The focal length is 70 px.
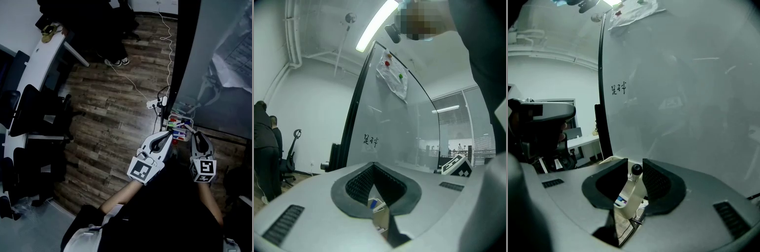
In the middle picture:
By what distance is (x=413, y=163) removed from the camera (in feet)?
1.14

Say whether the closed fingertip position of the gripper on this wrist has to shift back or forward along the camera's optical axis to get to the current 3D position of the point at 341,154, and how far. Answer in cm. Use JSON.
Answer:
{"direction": "forward", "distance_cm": 3.5}

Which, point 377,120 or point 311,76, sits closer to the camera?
point 377,120

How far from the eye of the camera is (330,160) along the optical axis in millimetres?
127

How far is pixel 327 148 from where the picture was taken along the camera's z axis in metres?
1.57

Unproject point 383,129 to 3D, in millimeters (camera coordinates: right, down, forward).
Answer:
(10, 10, 237)

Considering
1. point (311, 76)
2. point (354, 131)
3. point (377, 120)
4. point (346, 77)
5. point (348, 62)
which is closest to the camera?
point (354, 131)

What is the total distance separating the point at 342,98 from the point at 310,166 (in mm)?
2055

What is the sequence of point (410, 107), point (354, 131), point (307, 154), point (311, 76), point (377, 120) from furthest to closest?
1. point (311, 76)
2. point (307, 154)
3. point (410, 107)
4. point (377, 120)
5. point (354, 131)

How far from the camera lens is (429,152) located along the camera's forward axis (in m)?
0.56

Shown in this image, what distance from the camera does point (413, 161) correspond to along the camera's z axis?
1.157 feet

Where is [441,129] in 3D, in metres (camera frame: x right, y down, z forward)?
(1.533, 0.091, 1.587)

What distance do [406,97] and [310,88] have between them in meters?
2.40

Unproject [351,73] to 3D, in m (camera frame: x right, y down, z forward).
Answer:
(-0.977, -1.863, 2.153)

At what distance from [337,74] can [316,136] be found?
203.8 centimetres

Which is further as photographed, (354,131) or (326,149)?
(326,149)

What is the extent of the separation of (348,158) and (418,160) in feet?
1.30

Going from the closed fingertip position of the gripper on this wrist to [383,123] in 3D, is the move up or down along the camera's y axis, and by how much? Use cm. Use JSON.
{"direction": "up", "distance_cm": 6.1}

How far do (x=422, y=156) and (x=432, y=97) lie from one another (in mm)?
2101

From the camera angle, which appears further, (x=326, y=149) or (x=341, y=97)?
(x=341, y=97)

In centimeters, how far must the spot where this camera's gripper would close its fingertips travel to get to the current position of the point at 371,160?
10.0

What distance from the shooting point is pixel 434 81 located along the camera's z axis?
5.948 ft

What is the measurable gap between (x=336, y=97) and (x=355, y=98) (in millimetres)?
2190

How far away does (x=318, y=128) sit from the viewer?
1.50 meters

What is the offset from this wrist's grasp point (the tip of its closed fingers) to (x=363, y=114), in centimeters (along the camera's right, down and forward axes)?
(-4.4, -8.5, 8.7)

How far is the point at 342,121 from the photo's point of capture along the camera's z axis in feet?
6.28

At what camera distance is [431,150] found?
0.60 m
